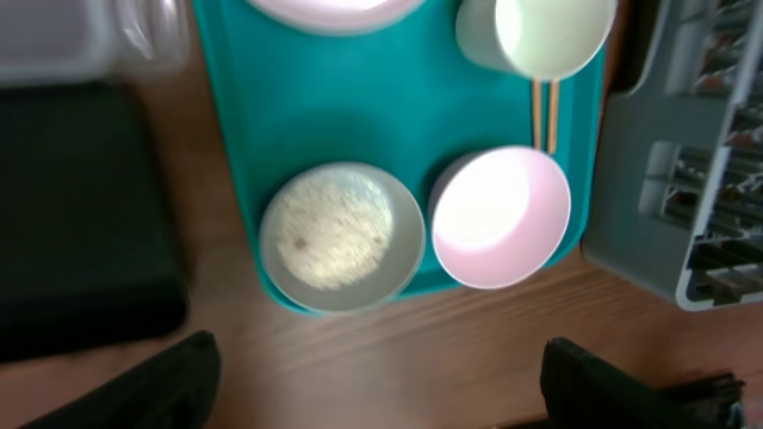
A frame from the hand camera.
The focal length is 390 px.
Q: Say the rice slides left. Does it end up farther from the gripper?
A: yes
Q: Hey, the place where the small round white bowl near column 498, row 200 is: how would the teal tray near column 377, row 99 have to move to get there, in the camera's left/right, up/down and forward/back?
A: right 10.7cm, down 7.7cm, forward 4.4cm
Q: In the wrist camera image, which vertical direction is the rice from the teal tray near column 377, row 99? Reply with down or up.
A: down
